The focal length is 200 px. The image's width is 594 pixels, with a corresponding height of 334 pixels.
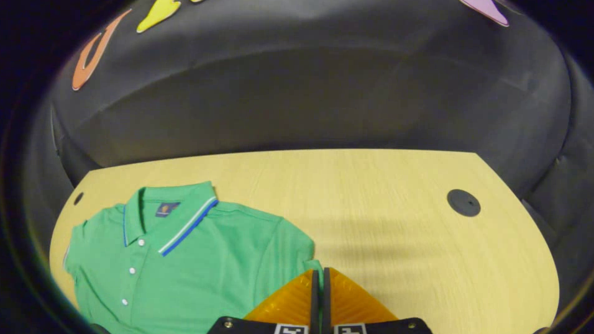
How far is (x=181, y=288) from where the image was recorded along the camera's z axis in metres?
0.14

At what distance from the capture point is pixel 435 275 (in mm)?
116

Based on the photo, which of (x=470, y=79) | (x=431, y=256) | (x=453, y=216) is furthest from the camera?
(x=470, y=79)

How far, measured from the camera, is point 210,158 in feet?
1.11

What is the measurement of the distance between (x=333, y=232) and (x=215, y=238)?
133mm

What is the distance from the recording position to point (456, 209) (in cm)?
17.4

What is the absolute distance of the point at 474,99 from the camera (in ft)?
0.73

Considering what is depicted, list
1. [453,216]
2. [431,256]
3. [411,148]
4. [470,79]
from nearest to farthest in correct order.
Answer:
1. [431,256]
2. [453,216]
3. [470,79]
4. [411,148]

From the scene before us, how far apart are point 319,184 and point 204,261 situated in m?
0.17

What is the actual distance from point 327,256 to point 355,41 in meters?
0.29

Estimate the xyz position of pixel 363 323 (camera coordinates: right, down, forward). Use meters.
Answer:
(0.028, 0.080, 0.060)

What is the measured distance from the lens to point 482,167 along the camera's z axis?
236mm

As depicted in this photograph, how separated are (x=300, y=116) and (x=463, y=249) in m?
0.29

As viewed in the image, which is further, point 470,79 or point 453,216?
point 470,79

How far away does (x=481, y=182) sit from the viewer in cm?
20.7

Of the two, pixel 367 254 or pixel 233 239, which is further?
pixel 233 239

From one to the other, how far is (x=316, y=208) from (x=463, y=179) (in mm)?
226

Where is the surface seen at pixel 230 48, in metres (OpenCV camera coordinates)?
(-0.098, -0.191, 0.223)

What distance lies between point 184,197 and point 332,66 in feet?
0.95

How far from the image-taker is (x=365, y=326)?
52mm

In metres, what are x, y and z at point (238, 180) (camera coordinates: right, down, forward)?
(-0.085, 0.020, 0.279)

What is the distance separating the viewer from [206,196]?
248mm

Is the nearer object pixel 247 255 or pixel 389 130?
pixel 247 255
